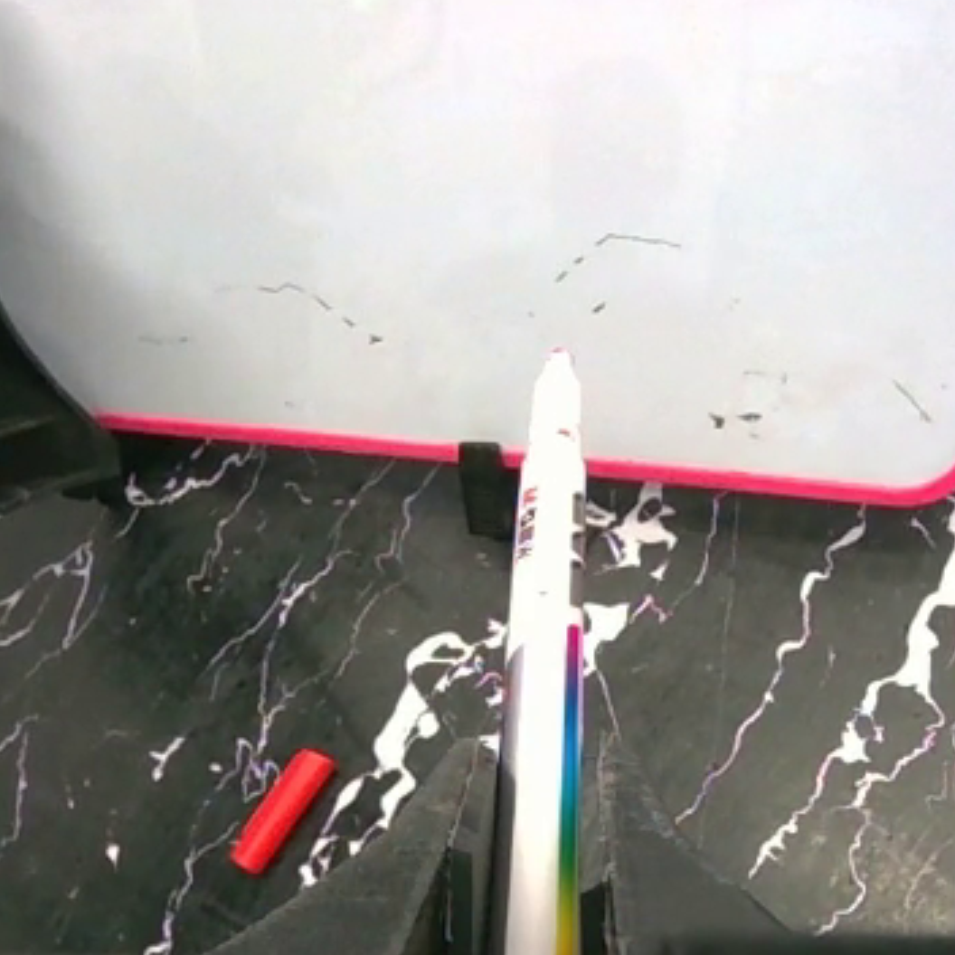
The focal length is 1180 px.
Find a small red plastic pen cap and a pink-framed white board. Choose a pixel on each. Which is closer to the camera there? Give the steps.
Small red plastic pen cap: pixel (307, 769), depth ≈ 36.9 cm
Pink-framed white board: pixel (348, 183), depth ≈ 32.8 cm
Comparison: 32.8 < 36.9
Closer to the camera: pink-framed white board
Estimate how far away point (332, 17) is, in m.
0.300
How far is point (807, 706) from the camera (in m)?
0.350
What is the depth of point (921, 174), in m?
0.283
